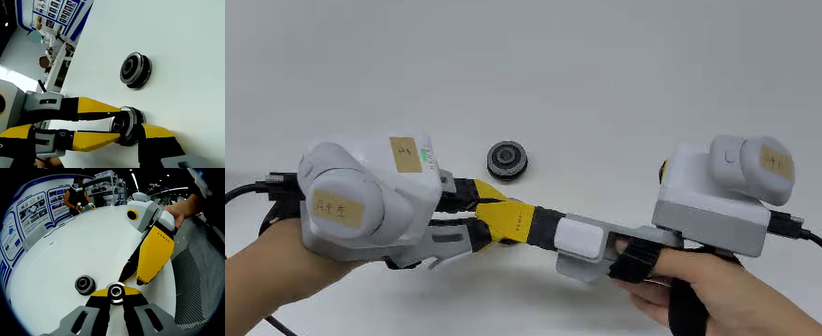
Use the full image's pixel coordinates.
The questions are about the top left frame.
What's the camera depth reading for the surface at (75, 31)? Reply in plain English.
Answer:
The depth of the surface at (75, 31) is 3.564 m.
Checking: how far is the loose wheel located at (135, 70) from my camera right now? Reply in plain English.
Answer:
In camera coordinates, the loose wheel located at (135, 70) has a depth of 0.161 m.
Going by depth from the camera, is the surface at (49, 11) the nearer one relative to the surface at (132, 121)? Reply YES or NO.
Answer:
NO
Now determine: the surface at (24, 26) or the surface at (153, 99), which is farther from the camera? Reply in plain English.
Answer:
Seen from the camera, of the surface at (24, 26) and the surface at (153, 99) the further one is the surface at (24, 26).
